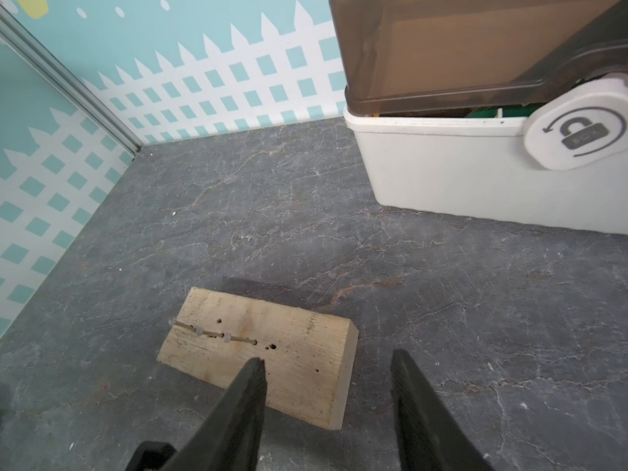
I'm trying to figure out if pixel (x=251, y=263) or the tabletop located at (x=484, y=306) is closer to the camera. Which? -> The tabletop located at (x=484, y=306)
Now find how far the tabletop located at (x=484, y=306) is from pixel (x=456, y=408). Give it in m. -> 0.086 metres
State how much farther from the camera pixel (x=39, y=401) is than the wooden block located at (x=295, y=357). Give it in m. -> 0.135 metres
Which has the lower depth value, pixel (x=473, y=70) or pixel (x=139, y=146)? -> Pixel (x=473, y=70)
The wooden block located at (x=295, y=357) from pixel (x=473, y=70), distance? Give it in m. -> 0.246 metres
